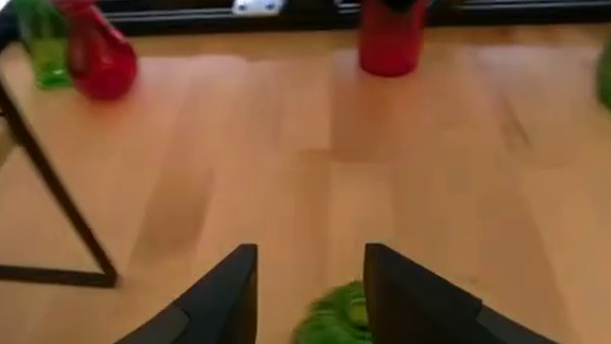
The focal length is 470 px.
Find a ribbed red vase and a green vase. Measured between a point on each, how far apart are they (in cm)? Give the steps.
Ribbed red vase: at (392, 28), depth ≈ 41.4 cm
Green vase: at (44, 25), depth ≈ 45.4 cm
Gap across the image ≈ 32.8 cm
Depth gap = 45.4 - 41.4 = 4.0 cm
Straight-line distance = √(gap across the image² + depth gap²) = √(32.8² + 4.0²) = 33.0 cm
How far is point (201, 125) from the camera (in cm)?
42.2
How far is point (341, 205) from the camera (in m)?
0.347
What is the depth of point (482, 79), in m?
0.432
